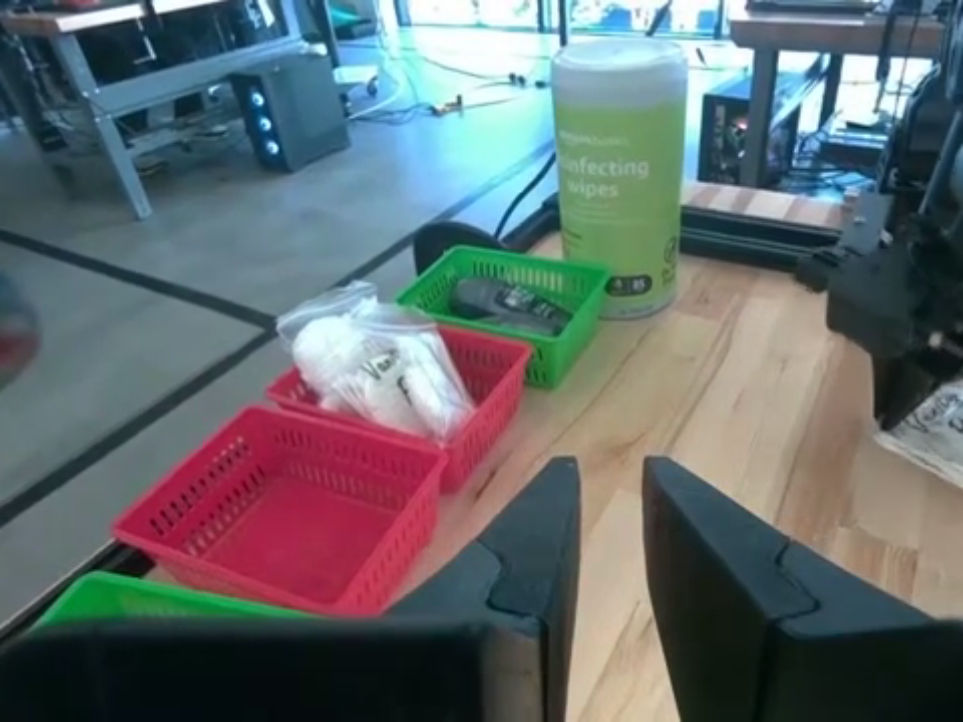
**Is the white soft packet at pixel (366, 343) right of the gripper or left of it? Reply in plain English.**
Relative to the end effector, the white soft packet at pixel (366, 343) falls on the left.

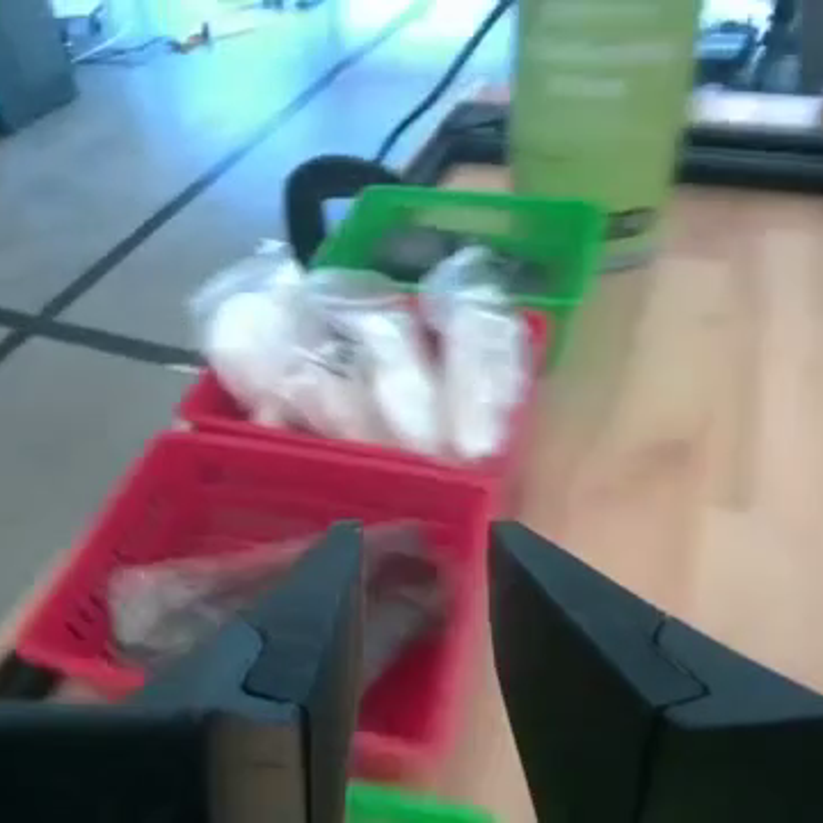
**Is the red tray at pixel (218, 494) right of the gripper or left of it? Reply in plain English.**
Relative to the end effector, the red tray at pixel (218, 494) falls on the left.

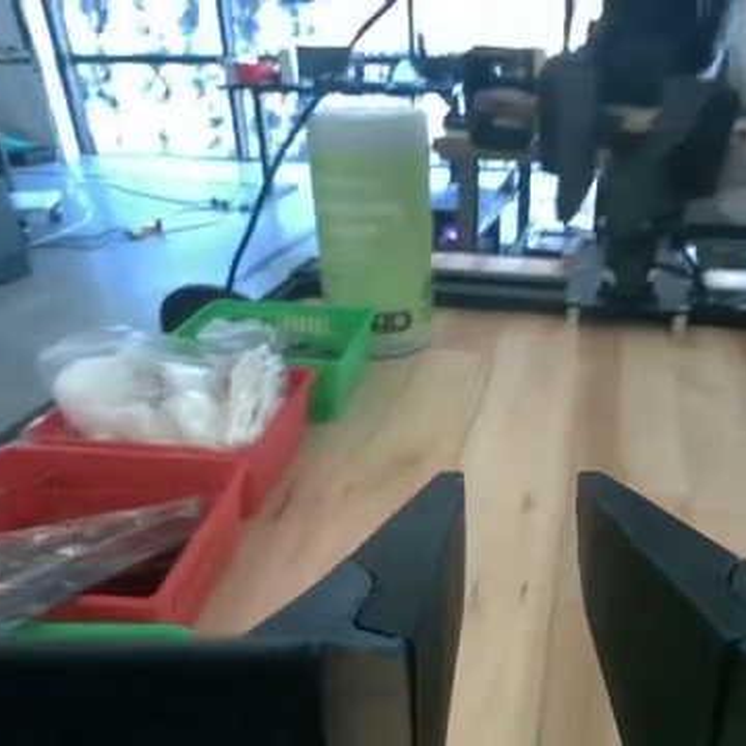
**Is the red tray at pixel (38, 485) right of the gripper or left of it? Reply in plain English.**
Relative to the end effector, the red tray at pixel (38, 485) falls on the left.

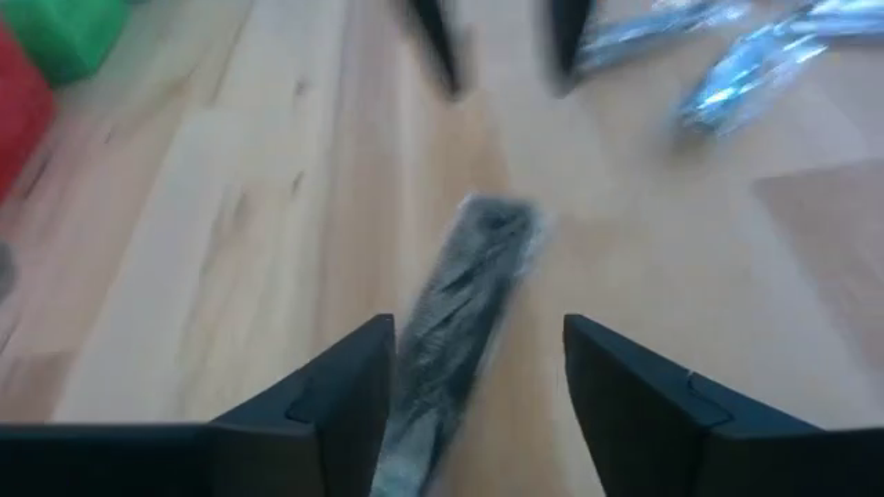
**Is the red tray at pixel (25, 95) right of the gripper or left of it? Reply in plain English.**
Relative to the end effector, the red tray at pixel (25, 95) falls on the left.

